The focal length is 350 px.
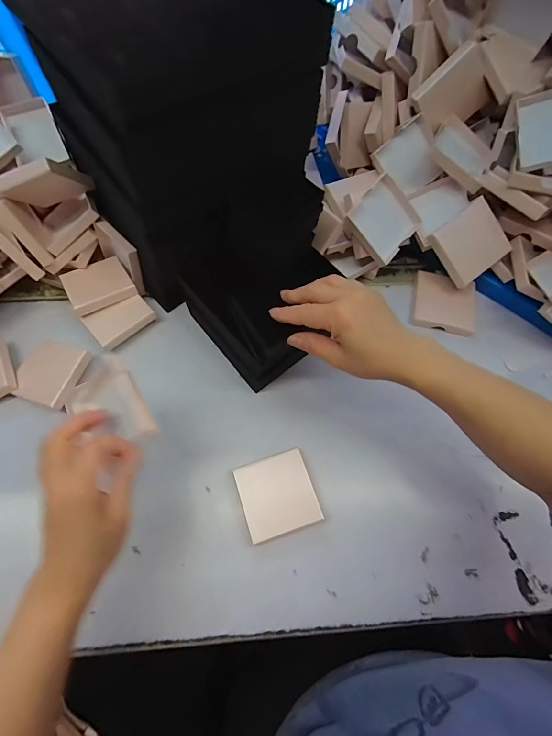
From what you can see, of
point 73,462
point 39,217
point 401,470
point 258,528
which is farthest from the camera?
point 39,217

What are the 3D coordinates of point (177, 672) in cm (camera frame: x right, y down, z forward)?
(-11.0, 33.8, 38.6)

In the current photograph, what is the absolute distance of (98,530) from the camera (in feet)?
0.82

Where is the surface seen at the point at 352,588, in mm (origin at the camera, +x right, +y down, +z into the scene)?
(78, 223, 351)

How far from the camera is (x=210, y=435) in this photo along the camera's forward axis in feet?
1.32

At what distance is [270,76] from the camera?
308mm

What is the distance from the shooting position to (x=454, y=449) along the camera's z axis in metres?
0.41

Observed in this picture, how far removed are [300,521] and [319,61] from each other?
44.8cm

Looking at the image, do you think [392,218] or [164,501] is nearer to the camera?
[164,501]

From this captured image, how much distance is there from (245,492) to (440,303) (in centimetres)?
34.5

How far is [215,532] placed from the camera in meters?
0.37

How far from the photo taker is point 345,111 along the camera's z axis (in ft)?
1.53

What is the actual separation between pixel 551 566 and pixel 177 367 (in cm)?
46.5

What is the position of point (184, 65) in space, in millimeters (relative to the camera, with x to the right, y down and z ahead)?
(-76, -250, 288)

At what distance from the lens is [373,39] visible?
1.475 feet

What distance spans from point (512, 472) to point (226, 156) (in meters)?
0.38

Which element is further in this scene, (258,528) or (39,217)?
(39,217)

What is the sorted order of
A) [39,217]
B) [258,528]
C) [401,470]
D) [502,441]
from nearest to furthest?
[502,441]
[258,528]
[401,470]
[39,217]

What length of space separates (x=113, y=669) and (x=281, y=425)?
1.151 ft

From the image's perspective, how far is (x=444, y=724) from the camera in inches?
7.84

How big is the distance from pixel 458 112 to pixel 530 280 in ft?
0.78

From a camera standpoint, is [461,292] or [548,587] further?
[461,292]

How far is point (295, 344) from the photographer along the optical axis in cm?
32.5
